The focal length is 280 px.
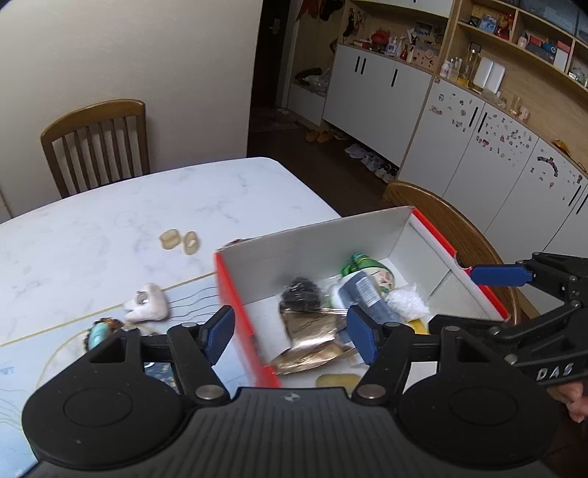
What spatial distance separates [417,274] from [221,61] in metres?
1.155

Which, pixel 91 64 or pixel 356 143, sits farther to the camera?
pixel 356 143

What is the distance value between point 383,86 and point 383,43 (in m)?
0.599

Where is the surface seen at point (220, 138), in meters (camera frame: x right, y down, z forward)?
(-0.351, -0.531, 1.275)

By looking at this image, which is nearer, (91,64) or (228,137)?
(91,64)

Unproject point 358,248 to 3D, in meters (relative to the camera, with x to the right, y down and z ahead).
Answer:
(0.094, 0.005, 0.375)

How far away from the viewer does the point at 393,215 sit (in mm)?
359

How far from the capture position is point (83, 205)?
0.421 metres

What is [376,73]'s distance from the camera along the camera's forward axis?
181.2 centimetres

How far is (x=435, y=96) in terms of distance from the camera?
1.497 m

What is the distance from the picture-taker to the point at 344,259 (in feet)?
1.232

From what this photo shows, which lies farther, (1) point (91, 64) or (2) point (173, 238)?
(1) point (91, 64)

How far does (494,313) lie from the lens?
26.7cm

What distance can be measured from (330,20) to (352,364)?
310.4 centimetres

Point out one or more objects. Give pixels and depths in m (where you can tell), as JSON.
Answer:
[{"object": "brown foil packet", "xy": [312, 331], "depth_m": 0.281}, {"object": "white crumpled bag", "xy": [408, 303], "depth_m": 0.312}, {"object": "green plush doll", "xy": [370, 270]}, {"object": "blue-and-white pouch", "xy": [364, 294], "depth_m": 0.309}, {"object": "blue patterned mat", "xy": [48, 353]}, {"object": "box", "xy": [436, 252], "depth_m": 0.342}]

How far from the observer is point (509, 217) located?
1.330 m

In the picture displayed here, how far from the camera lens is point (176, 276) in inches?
14.03

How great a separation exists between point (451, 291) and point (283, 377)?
247 millimetres
